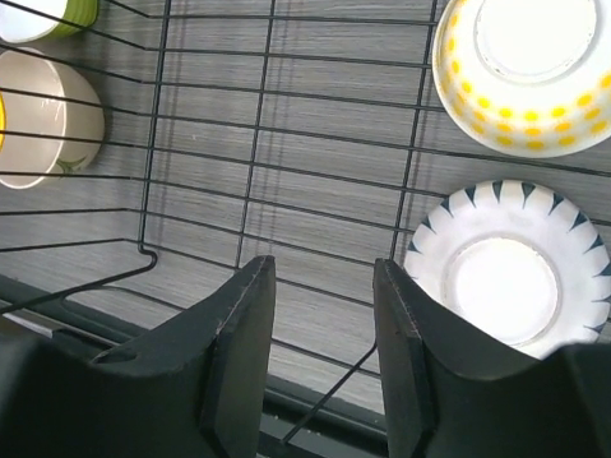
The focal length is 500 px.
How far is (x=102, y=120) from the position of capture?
0.44 meters

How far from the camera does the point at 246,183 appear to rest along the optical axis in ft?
1.29

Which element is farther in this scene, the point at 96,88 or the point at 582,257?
the point at 96,88

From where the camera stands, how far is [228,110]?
399 mm

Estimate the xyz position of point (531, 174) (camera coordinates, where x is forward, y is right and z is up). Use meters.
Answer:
(0.300, 0.139, 0.034)

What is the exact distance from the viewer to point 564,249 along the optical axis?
23.2 centimetres

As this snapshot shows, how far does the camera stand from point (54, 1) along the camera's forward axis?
431 millimetres

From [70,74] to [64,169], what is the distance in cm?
7.9

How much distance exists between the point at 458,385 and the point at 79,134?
428mm

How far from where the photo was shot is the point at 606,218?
11.12 inches

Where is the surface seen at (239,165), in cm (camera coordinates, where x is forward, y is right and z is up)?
(39.8, -5.2, 5.1)

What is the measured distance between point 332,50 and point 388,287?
0.910ft

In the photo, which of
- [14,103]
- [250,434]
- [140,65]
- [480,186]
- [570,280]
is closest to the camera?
[250,434]

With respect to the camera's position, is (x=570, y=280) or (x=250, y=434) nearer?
(x=250, y=434)

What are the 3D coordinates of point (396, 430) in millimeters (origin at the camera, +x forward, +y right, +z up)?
(98, 18, -39)

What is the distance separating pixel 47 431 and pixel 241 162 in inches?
14.33

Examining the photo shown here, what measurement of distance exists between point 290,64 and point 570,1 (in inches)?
8.00

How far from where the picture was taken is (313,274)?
0.38 m

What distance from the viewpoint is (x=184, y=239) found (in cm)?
42.9

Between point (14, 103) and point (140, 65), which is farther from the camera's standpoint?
point (140, 65)

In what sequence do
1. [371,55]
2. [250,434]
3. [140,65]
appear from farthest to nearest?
[140,65] → [371,55] → [250,434]

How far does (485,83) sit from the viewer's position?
246 mm

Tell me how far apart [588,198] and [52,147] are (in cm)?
39.4
